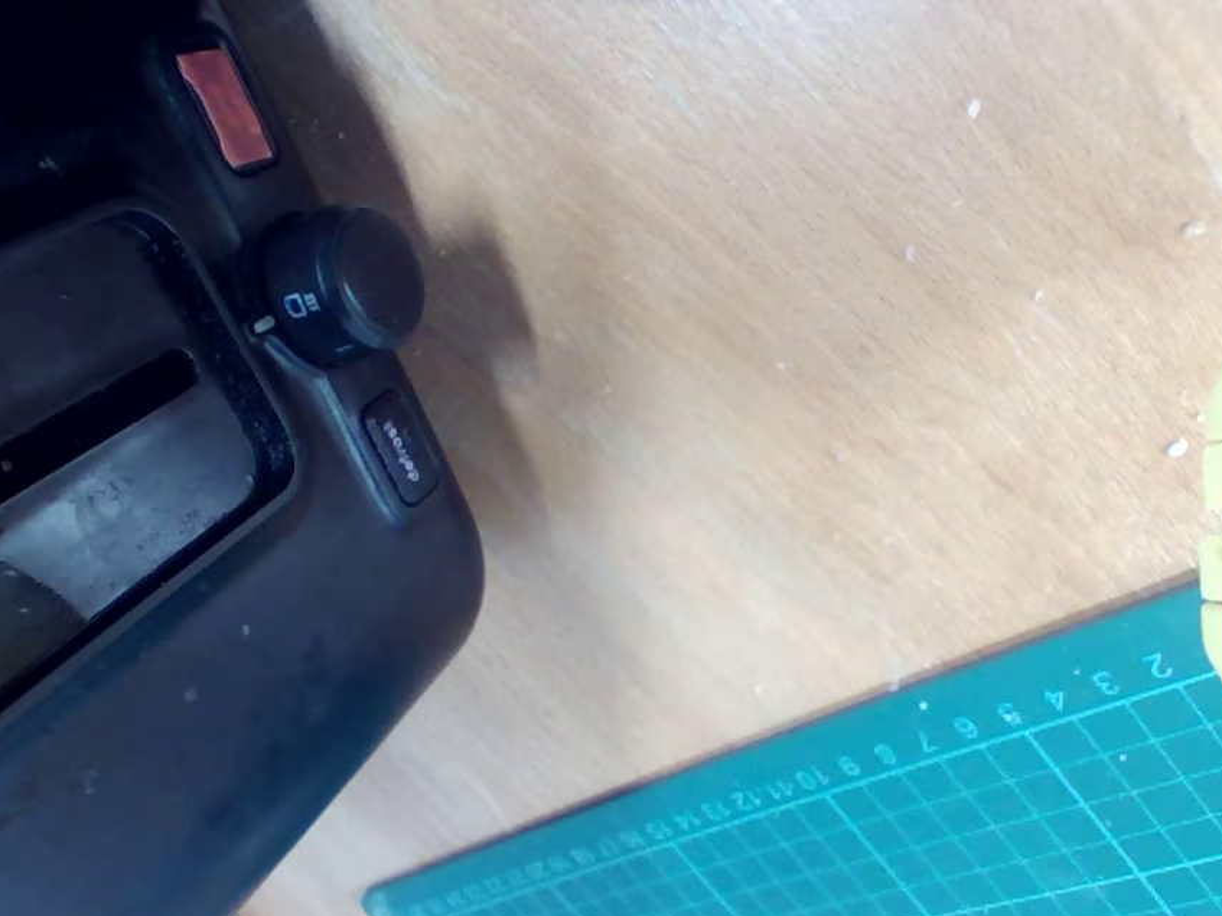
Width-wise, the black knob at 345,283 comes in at 38 millimetres.
